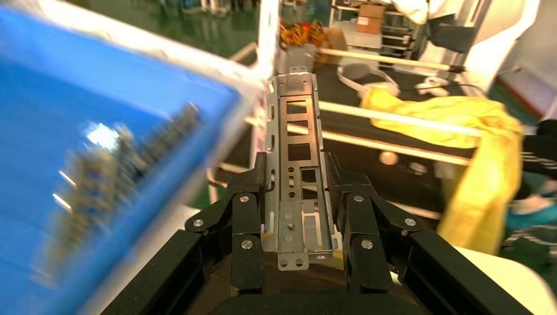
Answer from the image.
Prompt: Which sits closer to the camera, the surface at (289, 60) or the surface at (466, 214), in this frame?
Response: surface at (466, 214)

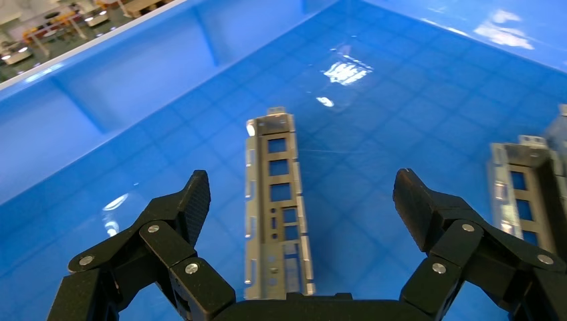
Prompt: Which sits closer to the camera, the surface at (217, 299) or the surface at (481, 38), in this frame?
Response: surface at (217, 299)

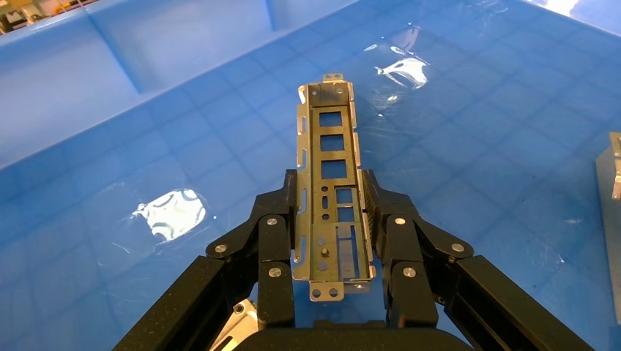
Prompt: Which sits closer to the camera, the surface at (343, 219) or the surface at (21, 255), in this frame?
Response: surface at (343, 219)

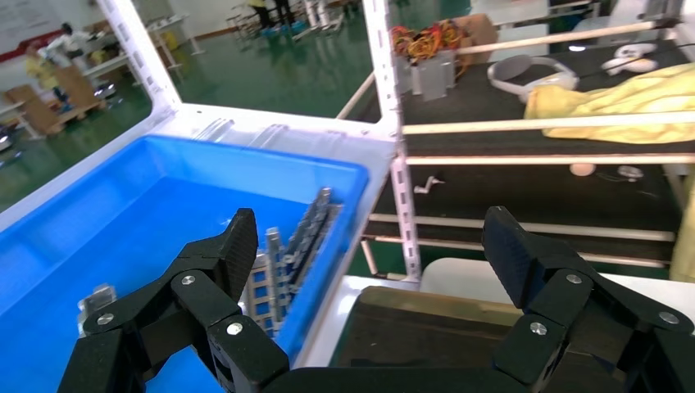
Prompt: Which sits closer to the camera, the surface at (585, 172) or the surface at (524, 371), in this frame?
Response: surface at (524, 371)

